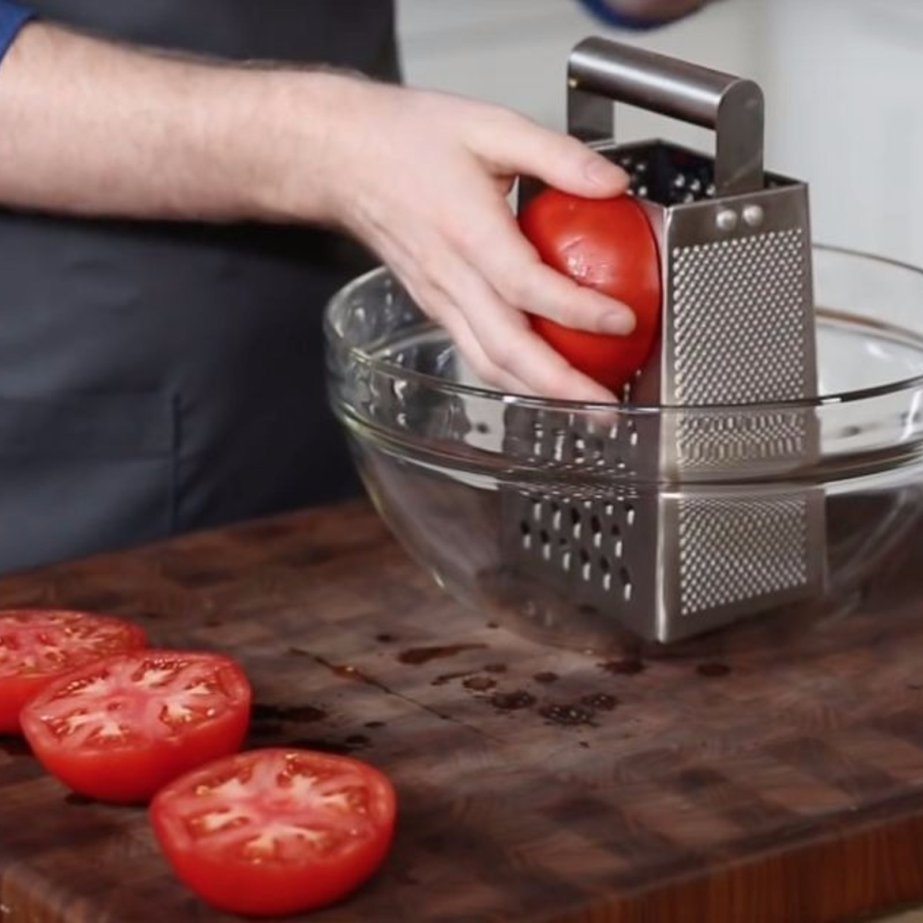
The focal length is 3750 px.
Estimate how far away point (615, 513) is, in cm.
150.1
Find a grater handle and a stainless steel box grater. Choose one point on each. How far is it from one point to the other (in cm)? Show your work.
Grater handle: pixel (673, 100), depth ≈ 147.0 cm
Stainless steel box grater: pixel (720, 347), depth ≈ 147.9 cm
Offset in the image plane ≈ 9.8 cm
Depth offset = 147.9 - 147.0 = 0.9 cm
Straight-line distance = √(offset in the image plane² + depth offset²) = √(9.8² + 0.9²) = 9.8 cm
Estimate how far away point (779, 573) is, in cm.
151.4
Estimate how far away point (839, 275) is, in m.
1.650
